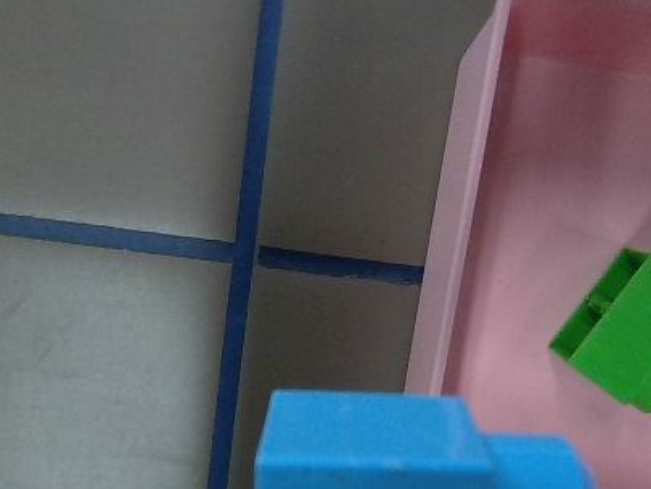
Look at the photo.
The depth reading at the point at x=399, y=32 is three hundred fifty-eight millimetres.
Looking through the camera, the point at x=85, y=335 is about three hundred sixty-nine millimetres away.
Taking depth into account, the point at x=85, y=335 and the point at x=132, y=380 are thirty-one millimetres apart.
